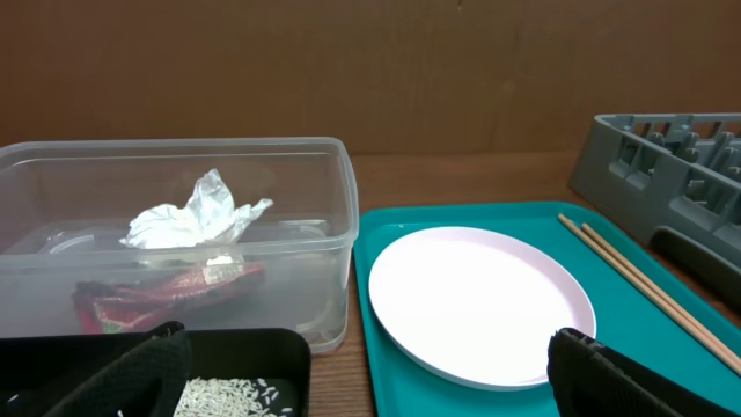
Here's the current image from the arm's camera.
### In the image, to point at the black tray at (x=266, y=353), up or down for the end effector?
down

### Distance of the white tissue at (x=206, y=224) from the gripper fingertips, in centimeters?
29.1 centimeters

### The black tray at (x=266, y=353) — left of the gripper or not? (Y/N)
Y

### How far away from the fingertips is the teal tray at (x=637, y=330), in centimeters?
32.8 centimeters

